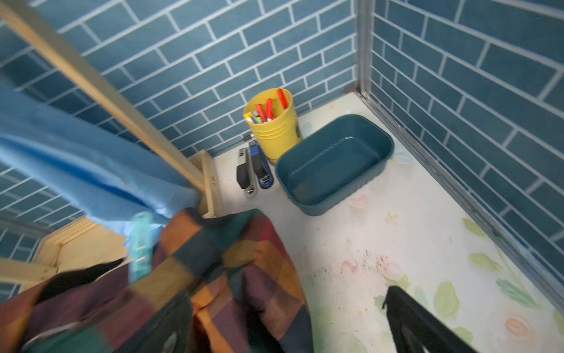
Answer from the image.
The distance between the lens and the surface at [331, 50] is 56 centimetres.
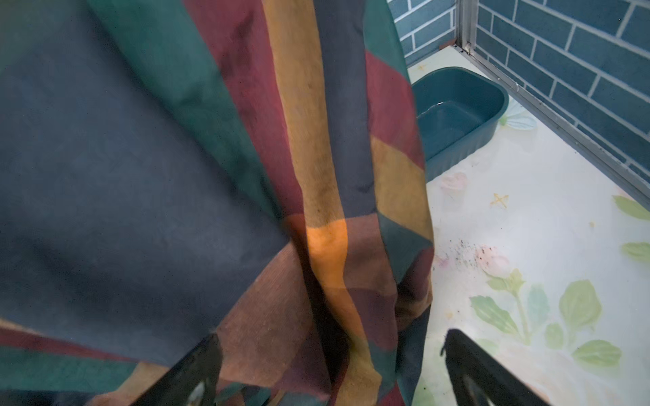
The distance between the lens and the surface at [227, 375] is 11 centimetres.
